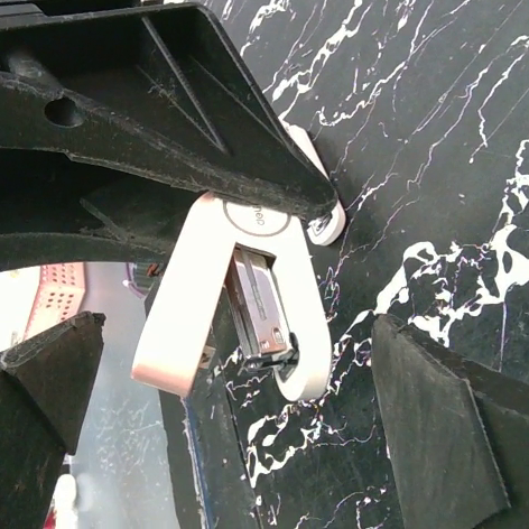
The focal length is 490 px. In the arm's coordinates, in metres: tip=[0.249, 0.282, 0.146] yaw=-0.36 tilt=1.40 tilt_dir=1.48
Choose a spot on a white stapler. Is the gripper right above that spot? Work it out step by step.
White stapler: pixel (242, 253)
Spot straight below the gripper: (484, 361)
Gap right in the image ≈ 0.016 m, after correcting for the viewing angle (in raw pixels, the point is left of the landing spot)
Gap up in the image ≈ 0.016 m
Image right, in the arm's axes = (cos(yaw), sin(yaw)) = (cos(-0.36), sin(-0.36)) = (0.936, -0.352)
Image up, in the arm's axes = (-sin(yaw), cos(yaw)) = (0.352, 0.936)
Move = gap right * image right + gap up * image up = 0.016 * (0.936, -0.352) + 0.016 * (0.352, 0.936) = (0.021, 0.009) m
Goal = tip + move = (0.249, 0.282) + (0.021, 0.009) = (0.270, 0.291) m
Length of the move = sqrt(0.021^2 + 0.009^2) = 0.023 m
Lined up (within 0.02 m)? 0.023 >= 0.02, so no
